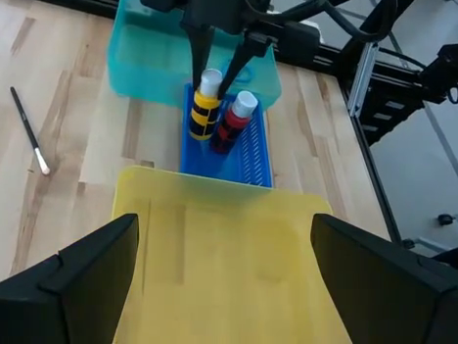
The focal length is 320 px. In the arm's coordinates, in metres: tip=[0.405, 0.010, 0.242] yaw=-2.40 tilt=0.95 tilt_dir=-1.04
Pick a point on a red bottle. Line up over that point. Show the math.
Red bottle: at (232, 125)
Spot straight below the gripper: (138, 323)
Offset right in the picture ≈ 0.089 m
Offset up in the picture ≈ 0.225 m
Picture right, in the arm's axes = (cos(yaw), sin(yaw)) = (cos(-2.40), sin(-2.40)) = (-0.737, -0.675)
Picture up, in the arm's axes = (-sin(yaw), cos(yaw)) = (0.675, -0.737)
Move = offset right × picture right + offset up × picture up = 0.089 × (-0.737, -0.675) + 0.225 × (0.675, -0.737) = (0.086, -0.226) m
New position = tip + move = (0.405, 0.010) + (0.086, -0.226) = (0.491, -0.216) m
Length of the move = √(0.086² + (-0.226)²) = 0.242 m
Lined up already (within 0.02 m)? 0.242 ≥ 0.02, so no
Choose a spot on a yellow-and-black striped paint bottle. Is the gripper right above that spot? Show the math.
Yellow-and-black striped paint bottle: at (203, 105)
Spot straight below the gripper: (138, 323)
Offset right in the picture ≈ 0.044 m
Offset up in the picture ≈ 0.232 m
Picture right, in the arm's axes = (cos(yaw), sin(yaw)) = (cos(-2.40), sin(-2.40)) = (-0.737, -0.675)
Picture up, in the arm's axes = (-sin(yaw), cos(yaw)) = (0.675, -0.737)
Move = offset right × picture right + offset up × picture up = 0.044 × (-0.737, -0.675) + 0.232 × (0.675, -0.737) = (0.124, -0.201) m
New position = tip + move = (0.405, 0.010) + (0.124, -0.201) = (0.529, -0.191) m
Length of the move = √(0.124² + (-0.201)²) = 0.236 m
Lined up (within 0.02 m)? 0.236 ≥ 0.02, so no
